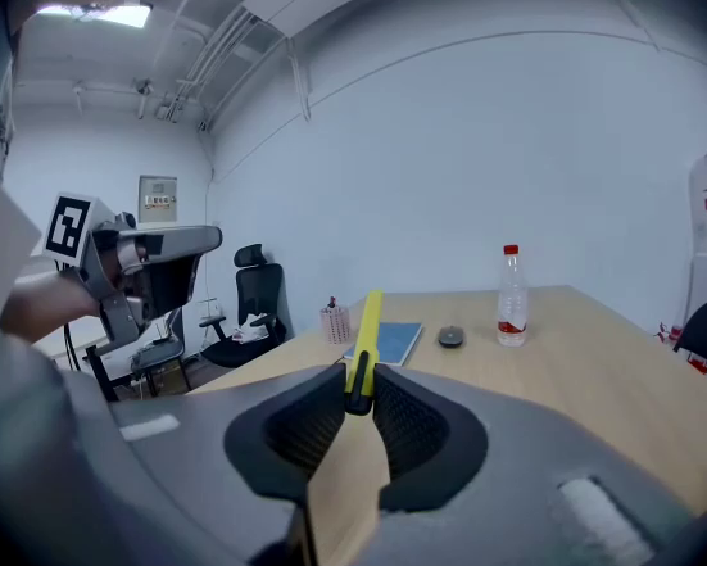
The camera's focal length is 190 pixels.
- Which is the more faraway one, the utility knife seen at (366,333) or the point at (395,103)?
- The point at (395,103).
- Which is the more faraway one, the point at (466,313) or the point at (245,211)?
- The point at (245,211).
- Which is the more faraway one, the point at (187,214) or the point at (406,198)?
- The point at (187,214).
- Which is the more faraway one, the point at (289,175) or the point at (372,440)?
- The point at (289,175).
